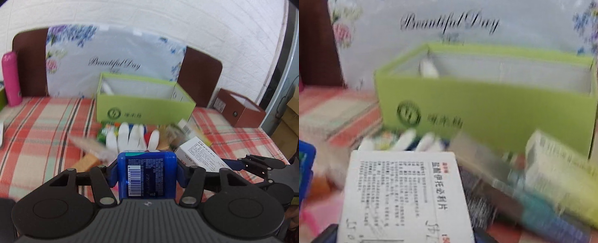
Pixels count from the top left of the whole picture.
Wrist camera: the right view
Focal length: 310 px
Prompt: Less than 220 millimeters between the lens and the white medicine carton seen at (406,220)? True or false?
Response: true

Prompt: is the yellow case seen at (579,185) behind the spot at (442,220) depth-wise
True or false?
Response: true

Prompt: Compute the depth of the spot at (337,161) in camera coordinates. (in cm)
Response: Maybe 33.4 centimeters.

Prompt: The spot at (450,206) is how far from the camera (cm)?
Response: 14.0 centimeters.

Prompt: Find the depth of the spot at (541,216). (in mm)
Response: The camera is 238 millimeters from the spot at (541,216).

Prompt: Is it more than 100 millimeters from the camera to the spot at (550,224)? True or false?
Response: true

